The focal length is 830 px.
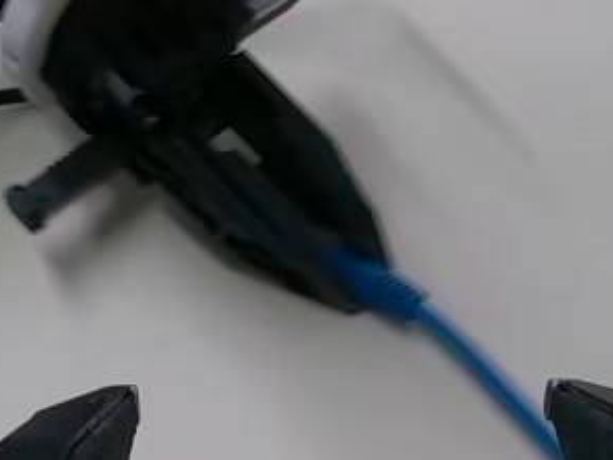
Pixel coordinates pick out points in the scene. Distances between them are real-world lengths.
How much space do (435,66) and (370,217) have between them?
0.094m

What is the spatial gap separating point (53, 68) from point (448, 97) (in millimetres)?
135

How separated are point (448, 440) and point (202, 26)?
0.395 feet

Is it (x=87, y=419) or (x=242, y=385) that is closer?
(x=87, y=419)

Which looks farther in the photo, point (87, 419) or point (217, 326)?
point (217, 326)

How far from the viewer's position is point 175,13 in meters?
0.215

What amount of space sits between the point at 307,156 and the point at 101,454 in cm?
15.8

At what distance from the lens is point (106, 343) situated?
0.219 metres

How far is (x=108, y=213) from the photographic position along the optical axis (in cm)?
25.6

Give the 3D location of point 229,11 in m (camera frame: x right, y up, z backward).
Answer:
(-0.020, 0.056, -0.222)

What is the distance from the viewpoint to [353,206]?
22.9cm

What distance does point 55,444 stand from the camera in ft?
0.245

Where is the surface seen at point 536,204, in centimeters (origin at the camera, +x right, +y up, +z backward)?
(6.8, 0.7, -25.2)

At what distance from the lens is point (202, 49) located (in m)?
0.216

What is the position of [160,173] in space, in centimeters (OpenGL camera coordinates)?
(-4.0, 1.5, -22.8)

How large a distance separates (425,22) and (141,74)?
147 mm

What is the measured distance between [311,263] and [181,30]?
68 mm

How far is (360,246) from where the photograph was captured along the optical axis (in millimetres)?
227

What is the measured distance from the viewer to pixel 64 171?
22.1cm

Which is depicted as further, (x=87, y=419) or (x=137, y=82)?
(x=137, y=82)

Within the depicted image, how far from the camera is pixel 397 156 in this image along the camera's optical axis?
26.9 centimetres
